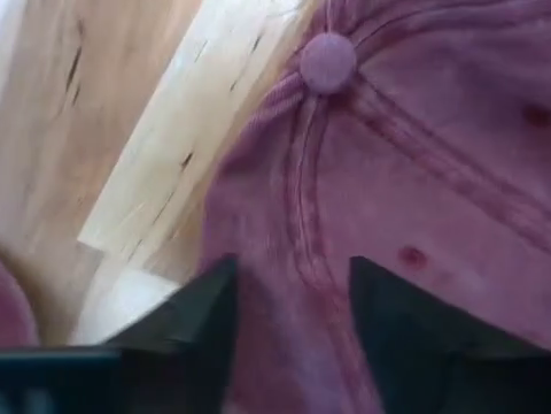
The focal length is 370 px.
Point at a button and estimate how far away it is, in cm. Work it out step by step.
Position in the image: (328, 61)
Opposite edges: (328, 33), (328, 93)
Size in pixels = 93 - 33 = 60 px
True size: about 1.7 cm
Distance from the camera = focal length * true size / size in pixels = 370 * 1.7 / 60 = 10.5 cm
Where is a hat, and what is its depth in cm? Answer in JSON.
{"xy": [431, 156], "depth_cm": 12.3}
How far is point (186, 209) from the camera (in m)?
0.133
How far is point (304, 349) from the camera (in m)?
0.123
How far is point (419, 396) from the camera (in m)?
0.068
